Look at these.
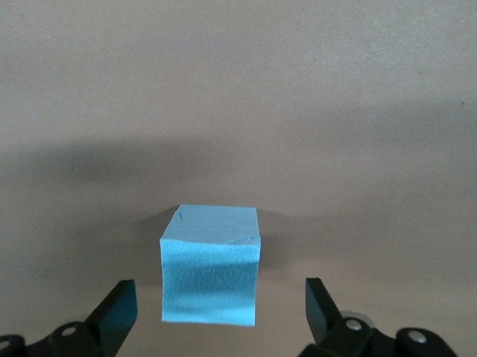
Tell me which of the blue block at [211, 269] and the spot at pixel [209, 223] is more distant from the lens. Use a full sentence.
Comparing the blue block at [211, 269] with the spot at pixel [209, 223], the object at greater depth is the spot at pixel [209, 223].
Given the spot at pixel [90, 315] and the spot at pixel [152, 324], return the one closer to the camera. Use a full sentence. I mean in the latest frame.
Looking at the spot at pixel [90, 315] and the spot at pixel [152, 324], the camera sits closer to the spot at pixel [90, 315].
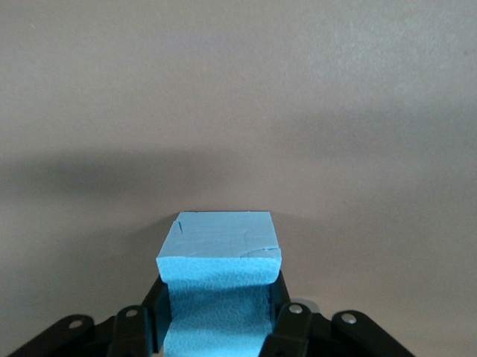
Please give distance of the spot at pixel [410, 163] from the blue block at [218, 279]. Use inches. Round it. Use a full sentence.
The real-world distance between the spot at pixel [410, 163] and the blue block at [218, 279] is approximately 6 in.
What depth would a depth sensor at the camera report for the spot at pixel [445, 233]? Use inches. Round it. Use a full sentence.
The spot at pixel [445, 233] lies at roughly 8 in from the camera.
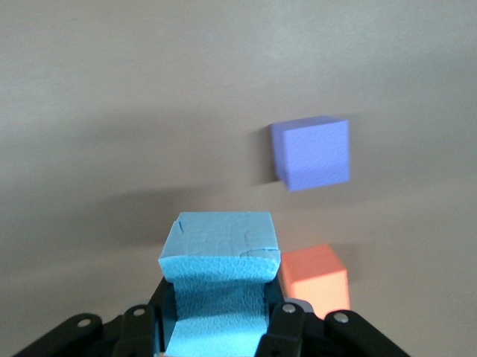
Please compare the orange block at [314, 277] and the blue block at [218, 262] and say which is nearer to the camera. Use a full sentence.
Of the orange block at [314, 277] and the blue block at [218, 262], the one in front from the camera's view is the blue block.
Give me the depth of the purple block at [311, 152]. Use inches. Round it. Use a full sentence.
The camera is separated from the purple block at [311, 152] by 11 in.
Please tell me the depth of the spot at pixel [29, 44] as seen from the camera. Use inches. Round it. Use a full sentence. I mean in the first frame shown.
Judging by eye, the spot at pixel [29, 44] is 8 in from the camera.
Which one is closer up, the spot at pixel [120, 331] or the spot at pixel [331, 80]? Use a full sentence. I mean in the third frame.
Measured from the camera, the closer of the spot at pixel [120, 331] and the spot at pixel [331, 80] is the spot at pixel [120, 331].
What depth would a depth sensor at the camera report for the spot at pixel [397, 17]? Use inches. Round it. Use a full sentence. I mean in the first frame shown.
The spot at pixel [397, 17] lies at roughly 8 in from the camera.
